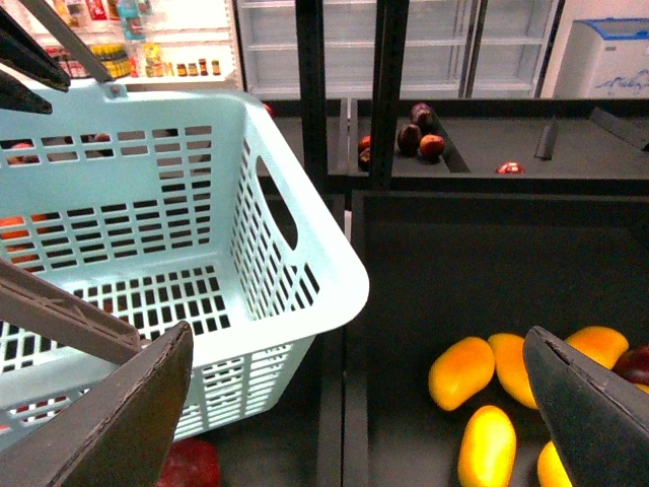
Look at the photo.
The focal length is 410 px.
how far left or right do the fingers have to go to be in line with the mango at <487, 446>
right: 16.8 cm
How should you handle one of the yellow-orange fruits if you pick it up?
Grip it gently around its middle and set it down softly so that it doesn't bruise.
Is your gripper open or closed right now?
It is open, with its two fingers spread wide apart.
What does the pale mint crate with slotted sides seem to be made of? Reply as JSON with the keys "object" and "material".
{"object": "pale mint slotted crate", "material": "plastic"}
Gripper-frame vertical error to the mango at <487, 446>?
down: 33.6 cm
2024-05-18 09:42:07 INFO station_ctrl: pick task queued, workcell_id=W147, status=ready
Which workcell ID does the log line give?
W147
